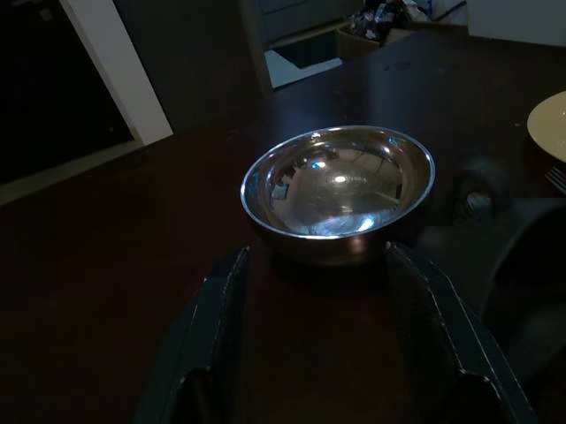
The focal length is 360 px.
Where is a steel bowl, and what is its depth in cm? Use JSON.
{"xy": [340, 190], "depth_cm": 34.1}
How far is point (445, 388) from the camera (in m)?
0.07
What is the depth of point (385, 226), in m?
0.24
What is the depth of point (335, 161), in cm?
35.7
